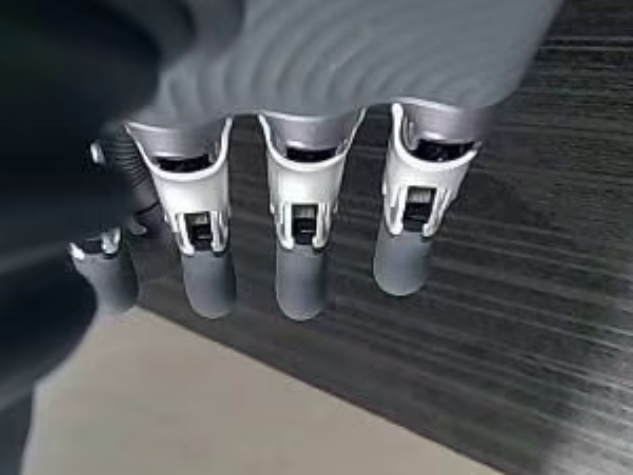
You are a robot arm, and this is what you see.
**Check: point <309, 269> nearer than 400 millimeters to camera?
A: Yes
B: No**
A

**Check: point <199, 53> nearer than 190 millimeters to camera?
A: Yes
B: No**
A

**Check: point <558, 159> nearer than 970 millimeters to camera?
A: No
B: Yes**
B

**Check: point <513, 435> nearer than 300 millimeters to camera?
A: No
B: Yes**
A

**Check: point <13, 66> nearer than 30 millimeters to camera?
A: Yes
B: No**
B

**Check: point <524, 368> nearer than 1000 millimeters to camera?
A: No
B: Yes**
B

**does point <36, 336> sit further than 100 millimeters away from the lens
A: No
B: Yes**
A

**Determine the distance from point <513, 435> to point <558, 159>.
A: 499 millimeters
B: 323 millimeters
C: 209 millimeters**
B

